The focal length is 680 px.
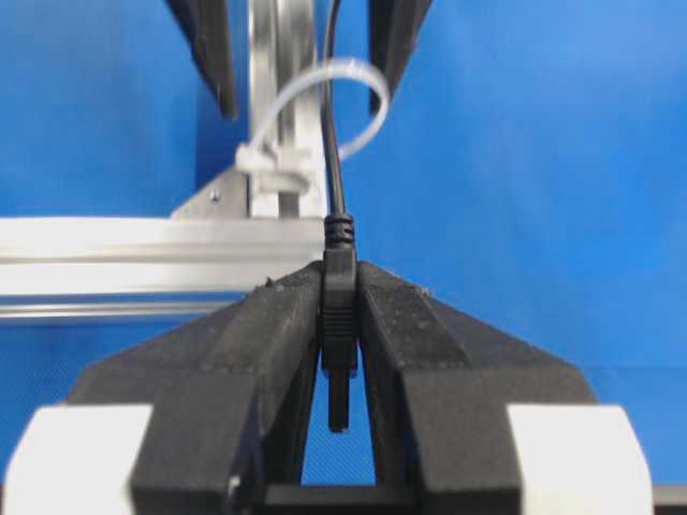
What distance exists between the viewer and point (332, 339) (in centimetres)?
14.7

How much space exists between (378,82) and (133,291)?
109mm

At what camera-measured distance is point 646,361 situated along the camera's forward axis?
28.3cm

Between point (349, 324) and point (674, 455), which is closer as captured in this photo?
point (349, 324)

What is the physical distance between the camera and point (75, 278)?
0.235 metres

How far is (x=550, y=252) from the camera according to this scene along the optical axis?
302mm

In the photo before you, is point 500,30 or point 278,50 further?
point 500,30

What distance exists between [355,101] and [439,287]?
0.333 feet

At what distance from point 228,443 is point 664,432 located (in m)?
0.253

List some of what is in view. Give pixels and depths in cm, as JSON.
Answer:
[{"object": "plug", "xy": [339, 311], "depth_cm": 14.4}]

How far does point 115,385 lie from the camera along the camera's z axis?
0.072 metres

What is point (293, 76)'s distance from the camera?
295 millimetres

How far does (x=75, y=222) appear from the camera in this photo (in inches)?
9.59

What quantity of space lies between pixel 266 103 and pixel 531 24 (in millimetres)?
174

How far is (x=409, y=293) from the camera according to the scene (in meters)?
0.121

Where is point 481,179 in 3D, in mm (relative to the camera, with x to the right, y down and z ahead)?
(69, -34, 315)

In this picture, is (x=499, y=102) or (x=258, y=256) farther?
(x=499, y=102)

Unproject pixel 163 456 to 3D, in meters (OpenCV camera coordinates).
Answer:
(-0.015, 0.019, 0.063)
